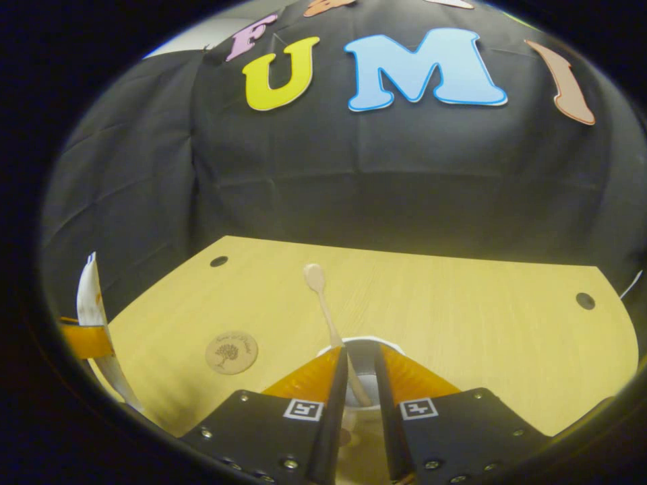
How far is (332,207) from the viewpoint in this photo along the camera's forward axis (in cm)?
54.7

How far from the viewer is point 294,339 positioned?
28.1 cm

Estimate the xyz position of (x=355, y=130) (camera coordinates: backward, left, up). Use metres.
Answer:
(-0.430, -0.060, 0.291)

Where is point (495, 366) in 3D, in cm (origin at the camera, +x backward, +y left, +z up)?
(-15.6, -19.8, -17.4)

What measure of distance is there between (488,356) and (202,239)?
1.041m

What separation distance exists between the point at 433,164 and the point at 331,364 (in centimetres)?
42.9

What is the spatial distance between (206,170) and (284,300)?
2.446ft

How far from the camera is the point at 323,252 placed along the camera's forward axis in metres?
0.508

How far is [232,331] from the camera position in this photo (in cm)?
30.2

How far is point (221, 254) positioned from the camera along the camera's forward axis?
57.6 cm

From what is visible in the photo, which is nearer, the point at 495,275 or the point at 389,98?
the point at 495,275

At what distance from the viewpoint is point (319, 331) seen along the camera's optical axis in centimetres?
29.0

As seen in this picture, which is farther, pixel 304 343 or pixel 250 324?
pixel 250 324

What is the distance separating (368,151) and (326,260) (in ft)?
0.954

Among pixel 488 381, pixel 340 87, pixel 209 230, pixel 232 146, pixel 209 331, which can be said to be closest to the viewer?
pixel 488 381

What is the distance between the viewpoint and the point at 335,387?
0.088m

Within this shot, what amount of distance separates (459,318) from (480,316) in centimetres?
3.6

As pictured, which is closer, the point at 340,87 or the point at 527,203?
the point at 527,203

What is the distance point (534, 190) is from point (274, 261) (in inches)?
23.85

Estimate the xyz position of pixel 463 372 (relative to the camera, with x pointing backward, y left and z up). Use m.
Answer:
(-0.171, -0.155, -0.176)

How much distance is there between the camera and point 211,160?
2.401ft

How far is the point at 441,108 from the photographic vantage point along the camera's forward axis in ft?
1.011

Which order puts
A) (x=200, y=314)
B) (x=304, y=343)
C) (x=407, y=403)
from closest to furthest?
(x=407, y=403) → (x=304, y=343) → (x=200, y=314)
